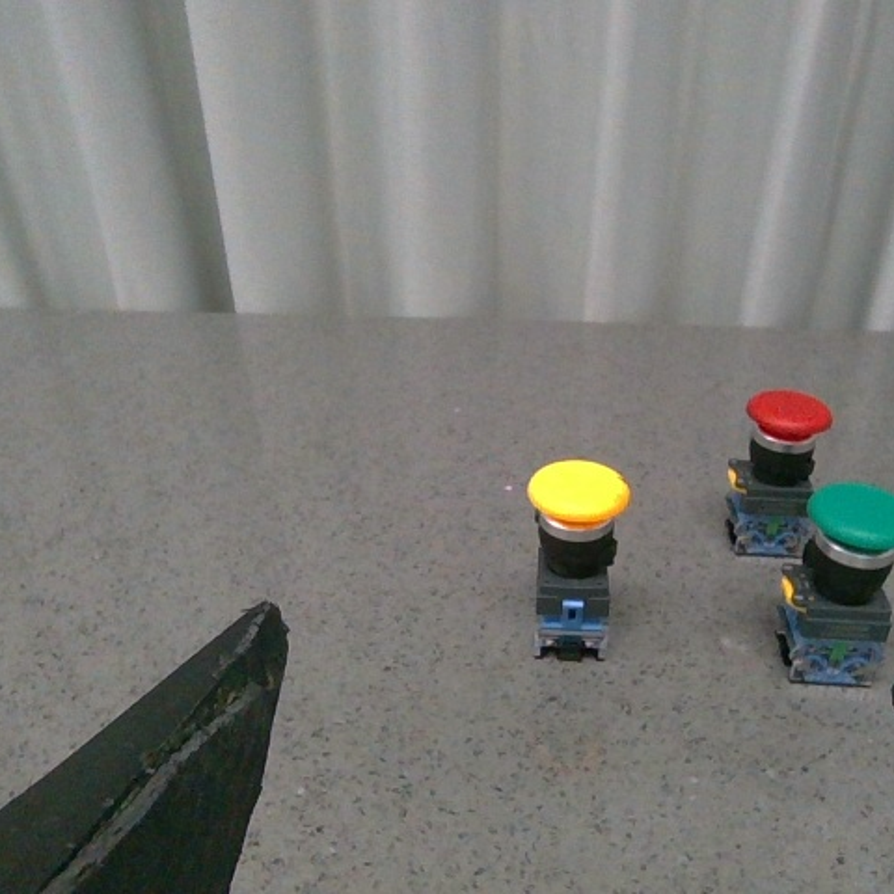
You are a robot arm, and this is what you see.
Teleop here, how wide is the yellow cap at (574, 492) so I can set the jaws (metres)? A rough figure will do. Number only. 0.04
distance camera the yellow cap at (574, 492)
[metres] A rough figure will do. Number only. 0.28
